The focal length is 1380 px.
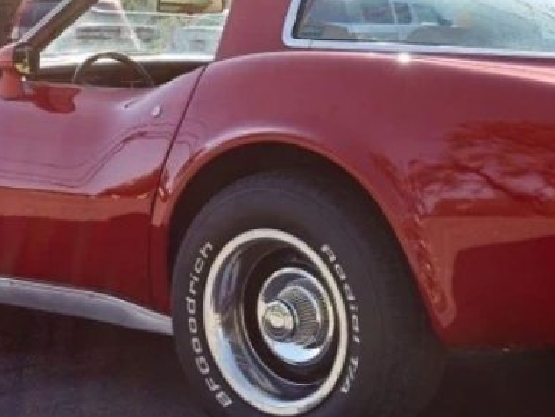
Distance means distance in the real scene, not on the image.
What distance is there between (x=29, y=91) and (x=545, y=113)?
1.80 metres

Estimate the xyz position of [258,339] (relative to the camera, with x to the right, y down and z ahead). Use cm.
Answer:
(-5, 36, 376)

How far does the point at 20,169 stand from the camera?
422cm

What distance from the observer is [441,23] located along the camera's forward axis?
3765 mm

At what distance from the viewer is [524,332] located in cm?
329

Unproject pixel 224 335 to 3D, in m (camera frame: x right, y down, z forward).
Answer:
(-0.14, 0.34, 3.74)

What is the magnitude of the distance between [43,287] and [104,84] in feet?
2.15

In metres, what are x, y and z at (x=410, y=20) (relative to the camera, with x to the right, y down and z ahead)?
(0.37, -0.52, 3.78)

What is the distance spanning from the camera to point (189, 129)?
381 centimetres

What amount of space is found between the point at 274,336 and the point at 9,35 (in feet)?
56.1

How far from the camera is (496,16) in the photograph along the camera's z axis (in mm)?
3845

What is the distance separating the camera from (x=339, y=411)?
11.4 feet

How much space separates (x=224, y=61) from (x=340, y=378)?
38.4 inches

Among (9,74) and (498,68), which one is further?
(9,74)

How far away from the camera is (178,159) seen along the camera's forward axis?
3.82m

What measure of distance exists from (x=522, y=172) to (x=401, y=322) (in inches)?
19.0

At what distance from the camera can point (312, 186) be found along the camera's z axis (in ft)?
11.6

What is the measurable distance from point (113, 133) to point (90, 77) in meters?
0.38

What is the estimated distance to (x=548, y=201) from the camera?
320 cm

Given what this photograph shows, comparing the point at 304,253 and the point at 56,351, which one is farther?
the point at 56,351

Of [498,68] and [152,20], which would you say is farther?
[152,20]
